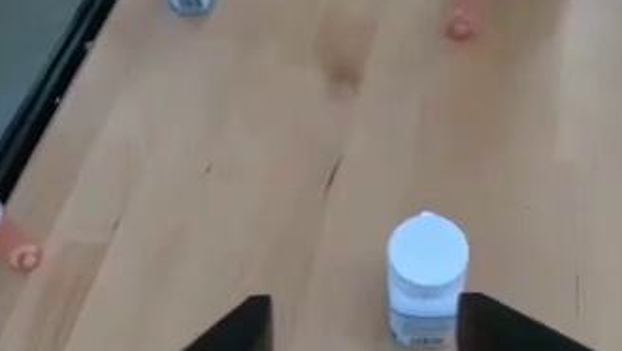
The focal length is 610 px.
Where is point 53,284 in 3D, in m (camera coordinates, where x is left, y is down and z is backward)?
(0.172, 0.073, -0.406)

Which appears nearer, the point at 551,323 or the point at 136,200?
the point at 551,323

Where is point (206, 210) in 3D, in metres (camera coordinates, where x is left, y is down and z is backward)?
(0.072, 0.024, -0.422)

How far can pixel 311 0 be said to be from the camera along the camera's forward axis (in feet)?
1.722

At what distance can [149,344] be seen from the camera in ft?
1.226

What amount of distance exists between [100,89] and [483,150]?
0.989 feet

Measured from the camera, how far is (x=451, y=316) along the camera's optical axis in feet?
1.013

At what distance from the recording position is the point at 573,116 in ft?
1.413

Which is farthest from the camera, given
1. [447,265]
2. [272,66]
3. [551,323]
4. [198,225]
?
[272,66]

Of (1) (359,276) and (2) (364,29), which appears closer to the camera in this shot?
(1) (359,276)

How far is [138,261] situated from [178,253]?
0.027m

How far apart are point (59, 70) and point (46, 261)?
173 millimetres

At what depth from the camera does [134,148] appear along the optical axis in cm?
46.1

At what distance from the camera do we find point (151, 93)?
0.489 m

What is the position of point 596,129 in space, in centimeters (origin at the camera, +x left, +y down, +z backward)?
(-19.7, -3.2, -42.2)

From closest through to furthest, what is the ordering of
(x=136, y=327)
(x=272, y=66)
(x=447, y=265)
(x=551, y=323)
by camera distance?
1. (x=447, y=265)
2. (x=551, y=323)
3. (x=136, y=327)
4. (x=272, y=66)

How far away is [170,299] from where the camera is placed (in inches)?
15.32

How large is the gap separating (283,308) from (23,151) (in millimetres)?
245

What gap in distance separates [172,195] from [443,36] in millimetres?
241

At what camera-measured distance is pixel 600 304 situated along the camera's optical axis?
35.4 centimetres

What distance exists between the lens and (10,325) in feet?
1.286

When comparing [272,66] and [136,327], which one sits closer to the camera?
[136,327]

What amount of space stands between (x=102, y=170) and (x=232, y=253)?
126 millimetres
